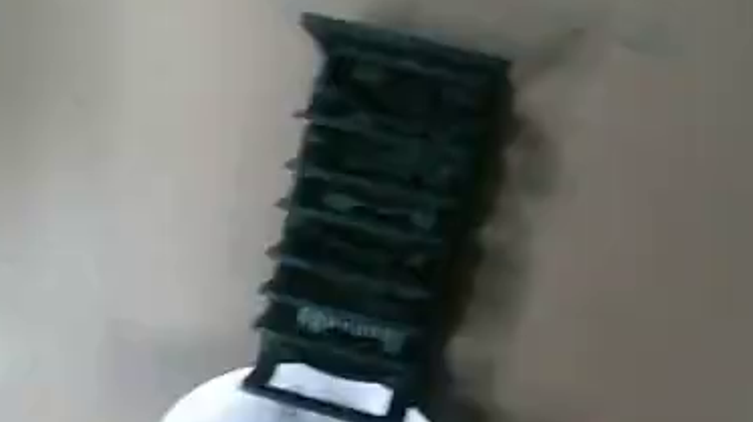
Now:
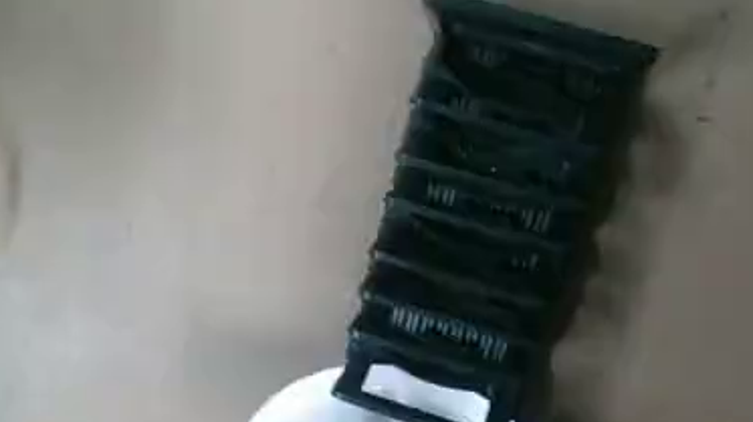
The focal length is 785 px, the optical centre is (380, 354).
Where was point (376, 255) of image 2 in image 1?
[279, 258]
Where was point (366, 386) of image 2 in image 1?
[274, 382]
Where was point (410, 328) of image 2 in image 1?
[315, 325]
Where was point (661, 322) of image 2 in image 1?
[543, 310]
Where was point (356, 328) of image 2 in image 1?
[262, 325]
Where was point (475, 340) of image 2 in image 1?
[374, 334]
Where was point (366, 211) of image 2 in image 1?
[265, 218]
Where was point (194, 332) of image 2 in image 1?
[115, 343]
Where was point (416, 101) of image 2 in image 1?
[308, 117]
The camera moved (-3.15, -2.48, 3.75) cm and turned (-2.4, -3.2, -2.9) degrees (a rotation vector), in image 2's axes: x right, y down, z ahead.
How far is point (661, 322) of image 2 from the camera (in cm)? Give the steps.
In image 1: (543, 310)
Lens distortion: small
Corrected for the turn = (543, 310) rotated by (2.4, 3.2, 2.9) degrees = (593, 286)
Parallax in x = 593 - 661 = -68 px
Pixels from centre = 593 - 380 = 213 px
Depth = (focal length * move right - pixels from centre * move ahead) / parallax = (785 * (-3.15) - 213 * 3.75) / (-68) = (-2472.75 - 798.75) / (-68) = -3271.5 / (-68) = 48.1 cm
